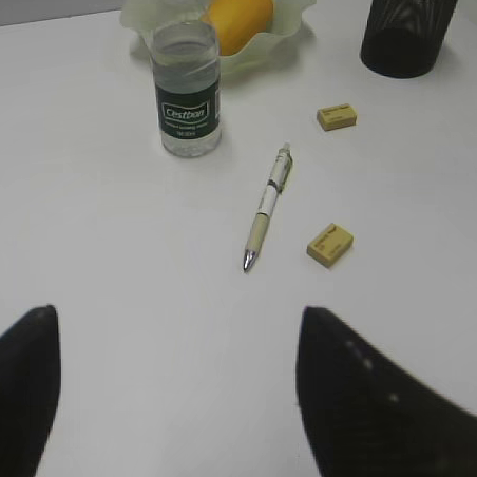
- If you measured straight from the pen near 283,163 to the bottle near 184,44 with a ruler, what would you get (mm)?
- About 138 mm apart.
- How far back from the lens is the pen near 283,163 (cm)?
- Roughly 46 cm.
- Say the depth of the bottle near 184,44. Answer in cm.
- Roughly 41 cm.
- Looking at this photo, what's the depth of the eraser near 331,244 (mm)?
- It's 392 mm away.
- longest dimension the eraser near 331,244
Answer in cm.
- close to 3 cm
